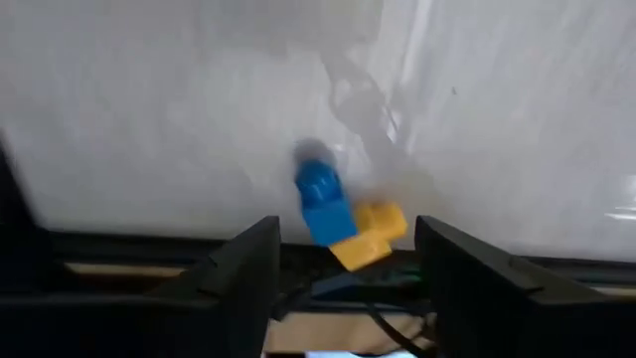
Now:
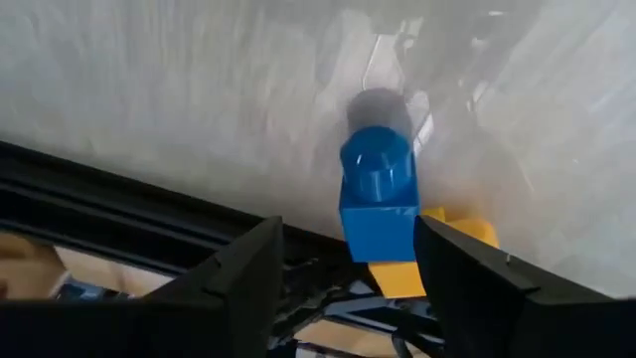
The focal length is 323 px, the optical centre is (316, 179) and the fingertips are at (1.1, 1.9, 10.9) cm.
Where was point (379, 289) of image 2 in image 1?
[342, 266]
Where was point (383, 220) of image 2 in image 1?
[331, 214]
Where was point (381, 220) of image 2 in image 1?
[330, 214]
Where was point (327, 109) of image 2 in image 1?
[281, 156]
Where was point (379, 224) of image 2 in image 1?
[329, 217]
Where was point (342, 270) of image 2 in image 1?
[318, 261]
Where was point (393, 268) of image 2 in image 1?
[348, 248]
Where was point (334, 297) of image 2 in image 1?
[317, 279]
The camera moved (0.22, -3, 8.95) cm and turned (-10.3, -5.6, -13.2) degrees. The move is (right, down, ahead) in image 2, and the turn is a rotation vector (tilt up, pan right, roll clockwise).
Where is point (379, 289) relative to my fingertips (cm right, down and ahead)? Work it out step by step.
Match in image 1: (342, 266)
Lens distortion: small
Without the rotation = (342, 266) rotated by (10.3, 5.6, 13.2) degrees = (359, 214)
Parallax in y = 214 - 289 = -75 px
Pixels from centre = 214 - 179 = 35 px
Depth = (focal length * move down - pixels from centre * move ahead) / parallax = (323 * (-3) - 35 * 8.95) / (-75) = (-969 - 313.25) / (-75) = -1282.25 / (-75) = 17.1 cm
Right of the camera = (x - centre x) * depth / focal length = (379 - 316) * 17.1 / 323 = 3.3 cm
Down from the camera = (y - centre y) * depth / focal length = (289 - 179) * 17.1 / 323 = 5.8 cm
From the fingertips = (right, down, depth) - fingertips = (3.3, 5.8, 17.1) - (1.1, 1.9, 10.9) = (2.2, 3.9, 6.2) cm
Between the fingers? no
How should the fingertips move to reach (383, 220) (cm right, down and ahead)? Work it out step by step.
Match in image 1: (331, 214)
Lens distortion: small
Without the rotation = (331, 214) rotated by (10.3, 5.6, 13.2) degrees = (361, 162)
Parallax in y = 162 - 220 = -58 px
Pixels from centre = 162 - 179 = -17 px
Depth = (focal length * move down - pixels from centre * move ahead) / parallax = (323 * (-3) - (-17) * 8.95) / (-58) = (-969 - (-152.15)) / (-58) = -816.85 / (-58) = 14.1 cm
Right of the camera = (x - centre x) * depth / focal length = (383 - 316) * 14.1 / 323 = 2.9 cm
Down from the camera = (y - centre y) * depth / focal length = (220 - 179) * 14.1 / 323 = 1.8 cm
From the fingertips = (right, down, depth) - fingertips = (2.9, 1.8, 14.1) - (1.1, 1.9, 10.9) = (1.8, -0.1, 3.2) cm
Between the fingers? no
